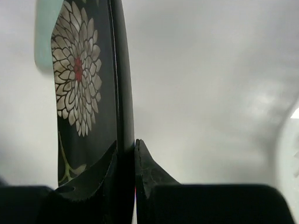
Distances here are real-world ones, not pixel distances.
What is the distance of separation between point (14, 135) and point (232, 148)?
41.1cm

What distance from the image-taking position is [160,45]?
0.390 metres

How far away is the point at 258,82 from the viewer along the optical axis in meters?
0.332

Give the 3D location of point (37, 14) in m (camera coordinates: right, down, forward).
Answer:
(-0.236, -0.205, 0.473)

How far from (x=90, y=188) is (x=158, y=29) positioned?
0.366 m

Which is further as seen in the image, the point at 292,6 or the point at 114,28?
the point at 292,6

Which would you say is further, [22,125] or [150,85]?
[22,125]

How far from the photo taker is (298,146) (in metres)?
0.300

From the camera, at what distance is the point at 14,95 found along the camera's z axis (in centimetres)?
47.4

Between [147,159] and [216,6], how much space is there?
1.131ft

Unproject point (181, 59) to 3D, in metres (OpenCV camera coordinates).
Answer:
(0.051, -0.084, 0.374)

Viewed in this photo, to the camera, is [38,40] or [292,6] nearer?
[292,6]

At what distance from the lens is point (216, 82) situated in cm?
35.0

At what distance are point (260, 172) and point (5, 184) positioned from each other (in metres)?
0.455

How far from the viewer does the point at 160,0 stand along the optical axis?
0.407 meters

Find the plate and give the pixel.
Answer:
(81,78)

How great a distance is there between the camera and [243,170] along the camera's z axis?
1.033 feet

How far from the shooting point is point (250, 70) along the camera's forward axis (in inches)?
13.32
